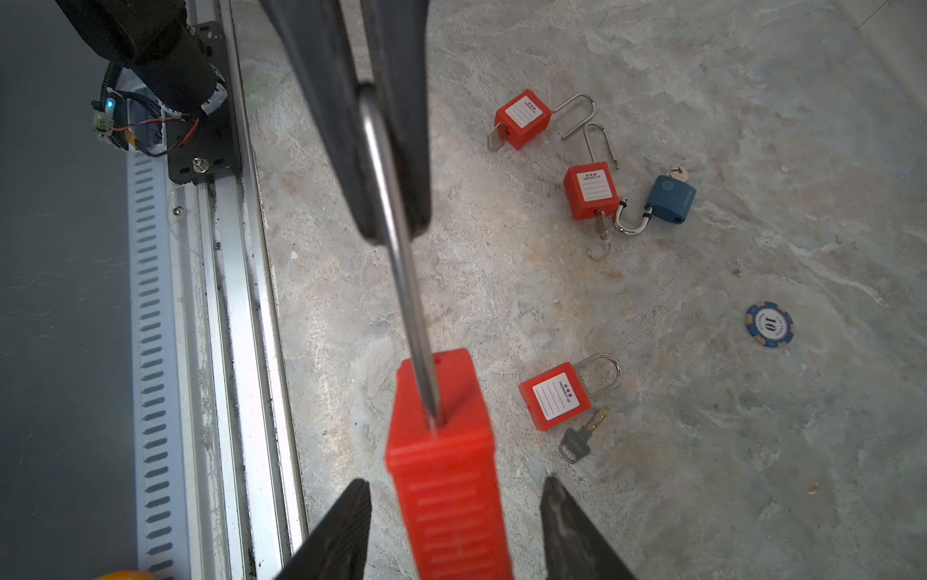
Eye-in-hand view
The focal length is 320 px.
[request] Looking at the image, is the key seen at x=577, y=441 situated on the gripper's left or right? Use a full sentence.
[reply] In this image, the key seen at x=577, y=441 sits on the gripper's right.
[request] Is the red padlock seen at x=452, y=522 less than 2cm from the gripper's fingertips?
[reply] no
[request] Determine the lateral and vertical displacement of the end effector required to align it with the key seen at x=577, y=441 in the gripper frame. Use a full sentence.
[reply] To line the gripper up with the key seen at x=577, y=441 in its own frame, it should move 4.4in to the right and 5.0in down.
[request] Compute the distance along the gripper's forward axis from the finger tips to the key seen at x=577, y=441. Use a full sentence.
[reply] Counting only the direction the gripper points, the key seen at x=577, y=441 is ahead of the jaw tips by 5.4in.
